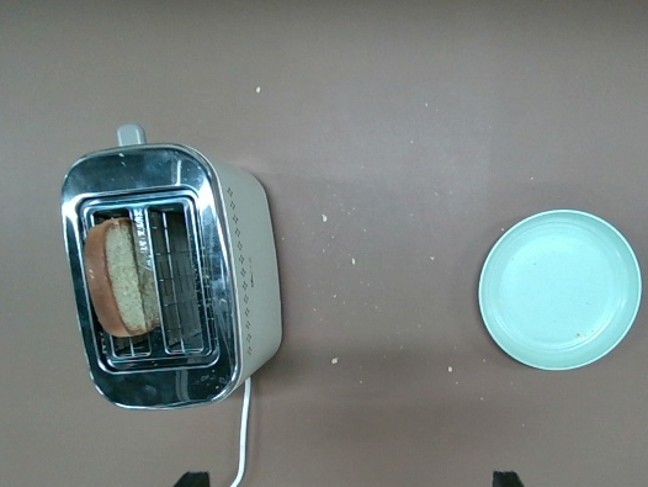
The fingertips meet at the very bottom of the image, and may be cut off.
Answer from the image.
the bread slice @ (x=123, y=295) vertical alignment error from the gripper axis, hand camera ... up 4.6 cm
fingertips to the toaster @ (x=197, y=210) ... left 15.8 cm, up 12.1 cm and forward 27.7 cm
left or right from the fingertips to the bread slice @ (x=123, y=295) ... left
